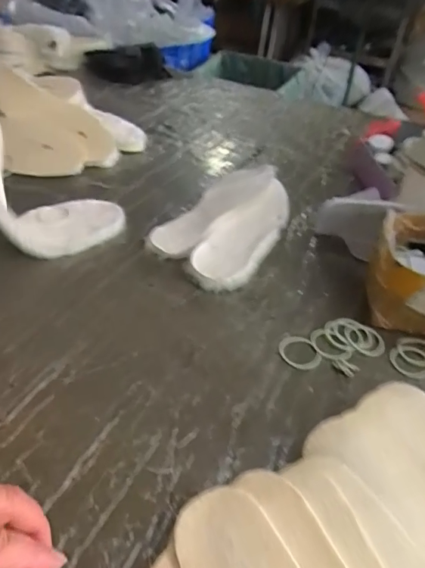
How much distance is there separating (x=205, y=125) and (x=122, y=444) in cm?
69.3

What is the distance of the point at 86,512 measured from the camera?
1.078 feet

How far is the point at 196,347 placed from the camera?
0.460 meters

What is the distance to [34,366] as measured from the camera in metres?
0.424

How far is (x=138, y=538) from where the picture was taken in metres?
0.319

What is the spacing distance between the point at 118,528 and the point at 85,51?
1.075m

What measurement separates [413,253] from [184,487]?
0.362m

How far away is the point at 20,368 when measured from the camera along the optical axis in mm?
422

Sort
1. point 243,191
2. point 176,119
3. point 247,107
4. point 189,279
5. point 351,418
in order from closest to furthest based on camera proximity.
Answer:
point 351,418 → point 189,279 → point 243,191 → point 176,119 → point 247,107

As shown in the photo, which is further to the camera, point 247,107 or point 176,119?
point 247,107

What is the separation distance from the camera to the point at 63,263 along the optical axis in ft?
1.811

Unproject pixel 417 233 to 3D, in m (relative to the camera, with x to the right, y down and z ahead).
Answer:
(0.248, -0.061, 0.540)

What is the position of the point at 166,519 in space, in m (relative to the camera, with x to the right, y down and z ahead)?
(-0.034, 0.174, 0.331)

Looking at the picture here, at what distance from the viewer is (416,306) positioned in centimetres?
46.4

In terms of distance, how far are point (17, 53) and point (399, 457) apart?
3.763 ft

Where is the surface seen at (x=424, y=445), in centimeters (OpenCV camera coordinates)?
(17.3, 13.2, 36.4)

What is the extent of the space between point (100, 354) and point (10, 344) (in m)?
0.091

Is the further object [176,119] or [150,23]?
[150,23]

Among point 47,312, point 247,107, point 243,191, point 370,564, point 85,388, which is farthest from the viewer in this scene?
point 247,107

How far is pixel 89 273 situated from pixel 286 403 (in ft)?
0.910

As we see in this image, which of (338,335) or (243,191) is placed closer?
(338,335)

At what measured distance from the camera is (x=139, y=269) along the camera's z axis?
0.549m

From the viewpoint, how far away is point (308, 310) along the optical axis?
521 millimetres
